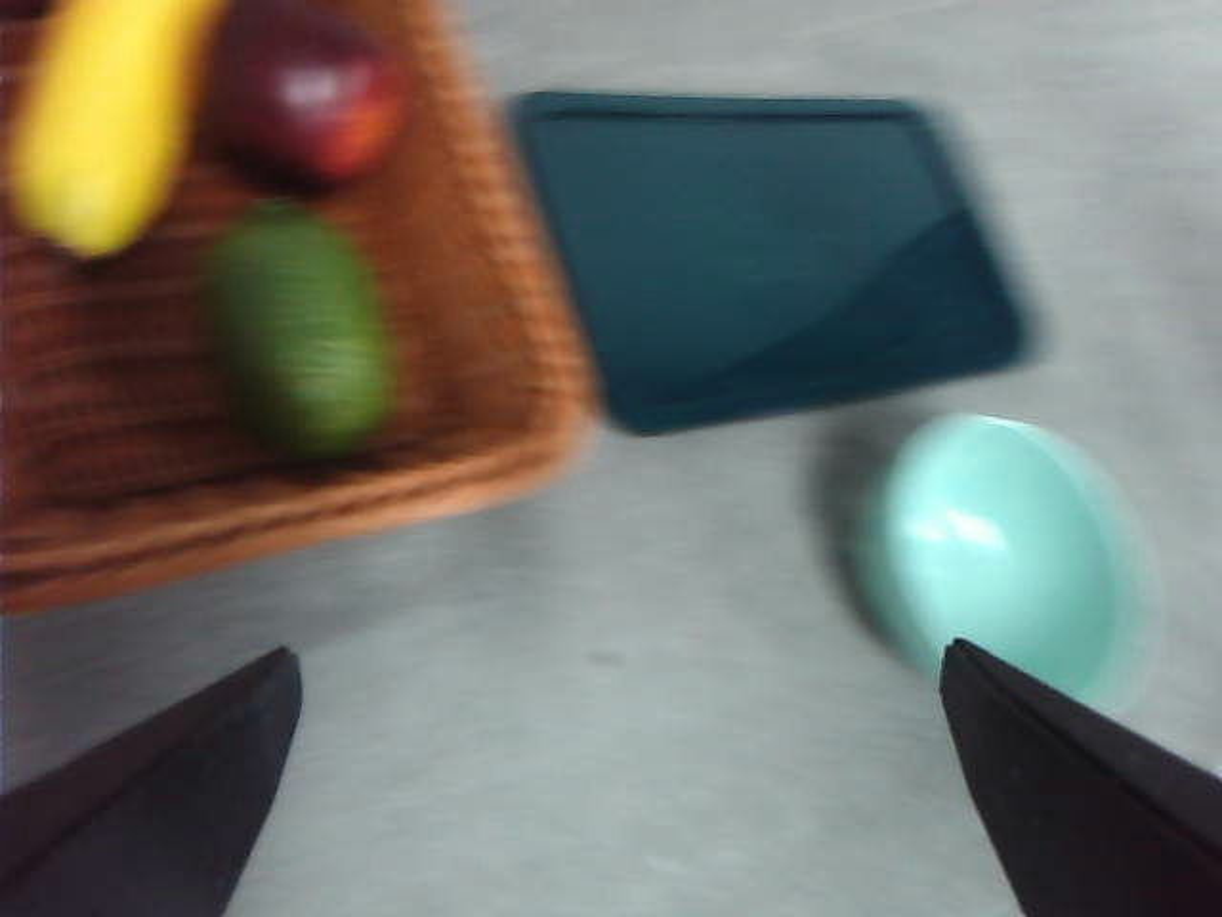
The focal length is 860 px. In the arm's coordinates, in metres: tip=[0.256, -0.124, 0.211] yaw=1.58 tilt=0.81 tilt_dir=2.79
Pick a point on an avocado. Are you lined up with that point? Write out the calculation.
Avocado: at (291, 295)
Spot straight below the gripper: (430, 753)
Error right in the picture: about -0.060 m
Error up in the picture: about 0.126 m
Picture right, in the arm's axes = (cos(yaw), sin(yaw)) = (cos(1.58), sin(1.58)) = (-0.009, 1.000)
Picture up, in the arm's axes = (-sin(yaw), cos(yaw)) = (-1.000, -0.009)
Move = error right * picture right + error up * picture up = -0.060 * (-0.009, 1.000) + 0.126 * (-1.000, -0.009) = (-0.125, -0.061) m
Goal = tip + move = (0.256, -0.124) + (-0.125, -0.061) = (0.131, -0.185) m
Length of the move = sqrt((-0.125)^2 + (-0.061)^2) = 0.139 m
Lined up (within 0.02 m)? 0.139 >= 0.02, so no
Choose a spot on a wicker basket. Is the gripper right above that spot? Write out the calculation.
Wicker basket: at (134, 482)
Spot straight below the gripper: (430, 753)
Error right in the picture: about -0.100 m
Error up in the picture: about 0.079 m
Picture right, in the arm's axes = (cos(yaw), sin(yaw)) = (cos(1.58), sin(1.58)) = (-0.009, 1.000)
Picture up, in the arm's axes = (-sin(yaw), cos(yaw)) = (-1.000, -0.009)
Move = error right * picture right + error up * picture up = -0.100 * (-0.009, 1.000) + 0.079 * (-1.000, -0.009) = (-0.078, -0.101) m
Goal = tip + move = (0.256, -0.124) + (-0.078, -0.101) = (0.178, -0.225) m
Length of the move = sqrt((-0.078)^2 + (-0.101)^2) = 0.128 m
Lined up (within 0.02 m)? 0.128 >= 0.02, so no
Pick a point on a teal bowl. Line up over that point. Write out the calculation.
Teal bowl: at (995, 543)
Spot straight below the gripper: (430, 753)
Error right in the picture: about 0.250 m
Error up in the picture: about 0.096 m
Picture right, in the arm's axes = (cos(yaw), sin(yaw)) = (cos(1.58), sin(1.58)) = (-0.009, 1.000)
Picture up, in the arm's axes = (-sin(yaw), cos(yaw)) = (-1.000, -0.009)
Move = error right * picture right + error up * picture up = 0.250 * (-0.009, 1.000) + 0.096 * (-1.000, -0.009) = (-0.098, 0.249) m
Goal = tip + move = (0.256, -0.124) + (-0.098, 0.249) = (0.158, 0.125) m
Length of the move = sqrt((-0.098)^2 + 0.249^2) = 0.268 m
Lined up before moving (within 0.02 m)? 0.268 >= 0.02, so no
